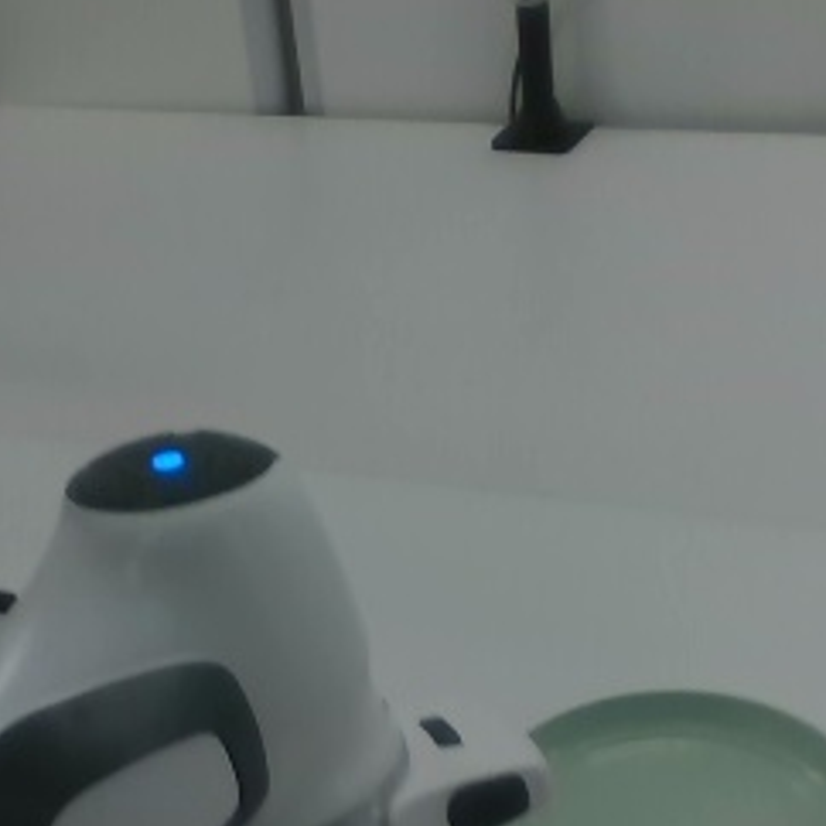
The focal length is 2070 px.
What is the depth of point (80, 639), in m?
0.637
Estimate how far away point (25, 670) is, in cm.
63.5
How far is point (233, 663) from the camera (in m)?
0.656
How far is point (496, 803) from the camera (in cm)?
73.1
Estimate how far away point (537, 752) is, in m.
0.733
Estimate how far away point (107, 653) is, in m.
0.638
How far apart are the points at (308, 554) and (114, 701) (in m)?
0.083
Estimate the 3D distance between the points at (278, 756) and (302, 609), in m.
0.051
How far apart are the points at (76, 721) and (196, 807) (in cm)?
4.8
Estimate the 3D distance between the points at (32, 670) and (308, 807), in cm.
11.5
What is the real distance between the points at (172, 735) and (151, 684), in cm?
1.8
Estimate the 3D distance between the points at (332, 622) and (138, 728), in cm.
8.3
